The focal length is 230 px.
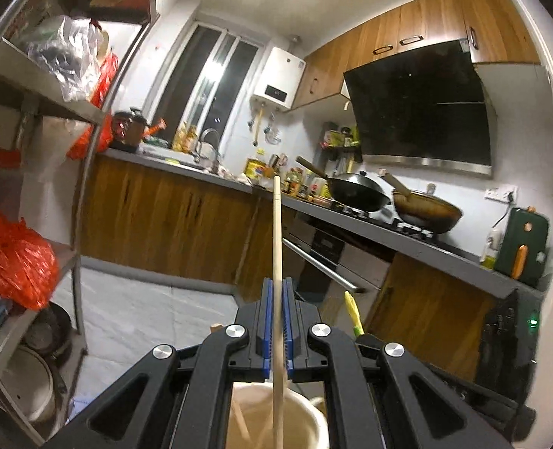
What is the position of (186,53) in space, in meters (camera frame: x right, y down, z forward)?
(-0.820, -1.565, 1.588)

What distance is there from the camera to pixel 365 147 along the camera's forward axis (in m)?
1.378

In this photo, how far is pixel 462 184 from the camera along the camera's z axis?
84.6 centimetres

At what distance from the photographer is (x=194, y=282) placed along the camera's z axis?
4.788ft

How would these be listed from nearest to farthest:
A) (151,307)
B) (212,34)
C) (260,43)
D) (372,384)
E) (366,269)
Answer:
(372,384), (366,269), (151,307), (212,34), (260,43)

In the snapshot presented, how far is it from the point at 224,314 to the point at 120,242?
2.595ft

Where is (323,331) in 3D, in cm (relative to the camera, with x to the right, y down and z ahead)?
(1.7, 3.8, 7.6)

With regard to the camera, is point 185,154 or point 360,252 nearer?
point 360,252

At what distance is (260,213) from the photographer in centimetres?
143.5

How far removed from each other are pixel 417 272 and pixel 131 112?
1.700m

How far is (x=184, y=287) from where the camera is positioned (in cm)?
143.8

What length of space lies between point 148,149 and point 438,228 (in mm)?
1859

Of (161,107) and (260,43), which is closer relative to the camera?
(161,107)

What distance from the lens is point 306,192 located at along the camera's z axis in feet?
5.646

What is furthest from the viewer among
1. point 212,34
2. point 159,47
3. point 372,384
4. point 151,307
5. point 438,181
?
point 212,34

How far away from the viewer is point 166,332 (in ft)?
3.208

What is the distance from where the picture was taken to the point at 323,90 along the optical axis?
1.428 m

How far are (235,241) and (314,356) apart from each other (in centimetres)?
147.1

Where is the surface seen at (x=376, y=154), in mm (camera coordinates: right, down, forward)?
(622, -441, 1316)

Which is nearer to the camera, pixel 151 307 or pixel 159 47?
pixel 151 307

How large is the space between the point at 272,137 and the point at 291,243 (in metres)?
1.257

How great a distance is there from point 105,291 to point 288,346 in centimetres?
142.6

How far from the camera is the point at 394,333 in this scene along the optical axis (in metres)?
0.497
